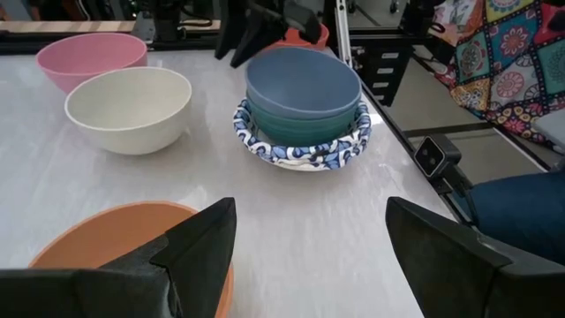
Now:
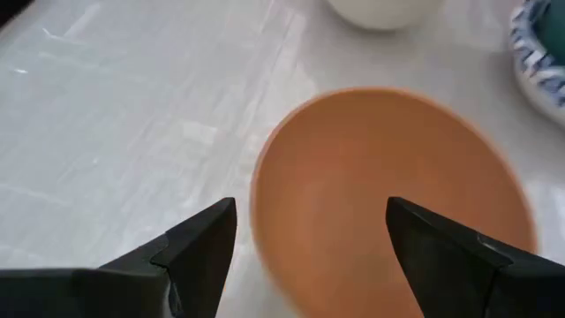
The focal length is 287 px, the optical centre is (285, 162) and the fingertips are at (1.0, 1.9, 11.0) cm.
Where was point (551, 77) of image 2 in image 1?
[258, 147]
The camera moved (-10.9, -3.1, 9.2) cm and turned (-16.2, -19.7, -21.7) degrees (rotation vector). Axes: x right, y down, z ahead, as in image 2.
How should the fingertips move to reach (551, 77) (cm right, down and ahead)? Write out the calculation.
Match in image 1: (258, 147)
Lens distortion: small
Without the rotation = (258, 147) rotated by (16.2, 19.7, 21.7) degrees = (383, 71)
Disparity in x = 383 - 551 = -168 px
Pixels from centre = 383 - 285 = 98 px
Depth = (focal length * move right - pixels from centre * move ahead) / disparity = (287 * (-10.9) - 98 * 9.2) / (-168) = (-3128.3 - 901.6) / (-168) = -4029.9 / (-168) = 24.0 cm
Right of the camera: about 22.5 cm
Down from the camera: about -7.2 cm
Offset = (right, down, depth) - fingertips = (22.5, -7.2, 24.0) - (1.0, 1.9, 11.0) = (21.5, -9.1, 13.0) cm
Between the fingers? no
